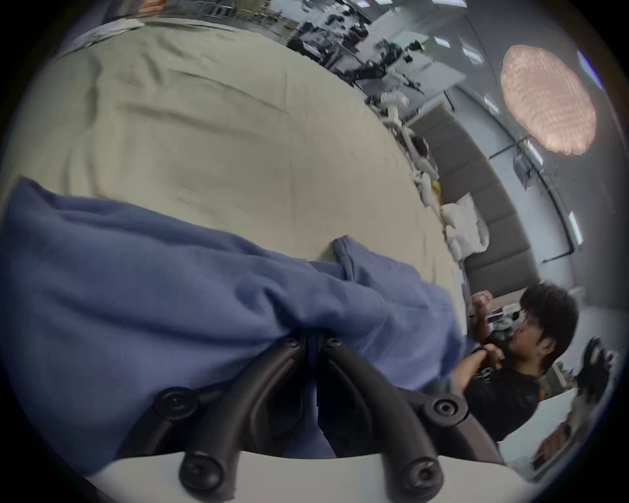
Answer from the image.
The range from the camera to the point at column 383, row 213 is 24.3 centimetres.
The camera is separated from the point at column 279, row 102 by 17.7 centimetres.
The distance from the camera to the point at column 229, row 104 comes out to 12.5 centimetres.
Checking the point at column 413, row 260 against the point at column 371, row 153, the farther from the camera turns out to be the point at column 371, row 153.
